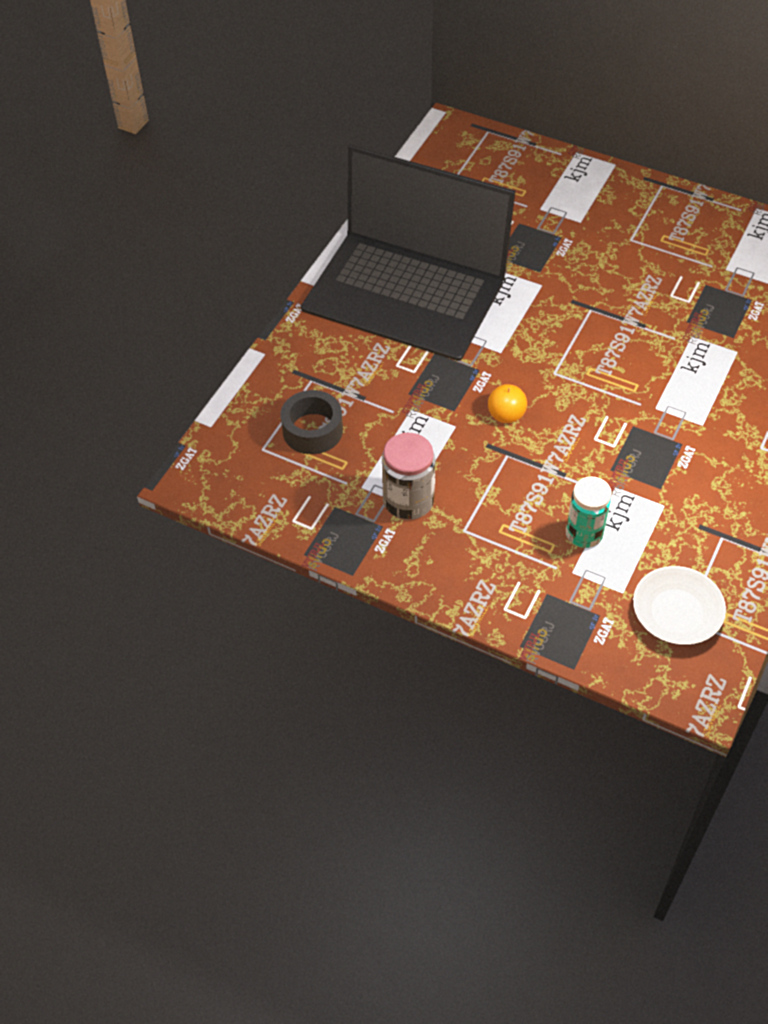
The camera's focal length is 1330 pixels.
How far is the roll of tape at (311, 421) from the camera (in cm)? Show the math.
True size ~ 11.7 cm
Endpoints: (309, 390), (314, 454)
Size in the image = sqrt((314 - 309)**2 + (454 - 390)**2) = 64 px
Depth = focal length * true size / size in the image = 1330 * 11.7 / 64 = 243.1 cm
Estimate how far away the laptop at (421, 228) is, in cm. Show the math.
True size ~ 32.2 cm
Endpoints: (389, 338), (439, 169)
Size in the image = sqrt((439 - 389)**2 + (338 - 169)**2) = 176 px
Depth = focal length * true size / size in the image = 1330 * 32.2 / 176 = 243.3 cm
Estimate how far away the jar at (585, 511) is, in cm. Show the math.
True size ~ 6.2 cm
Endpoints: (569, 508), (607, 516)
Size in the image = sqrt((607 - 569)**2 + (516 - 508)**2) = 39 px
Depth = focal length * true size / size in the image = 1330 * 6.2 / 39 = 211.4 cm
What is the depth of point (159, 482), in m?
2.291
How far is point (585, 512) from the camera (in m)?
2.116
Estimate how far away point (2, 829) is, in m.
2.702
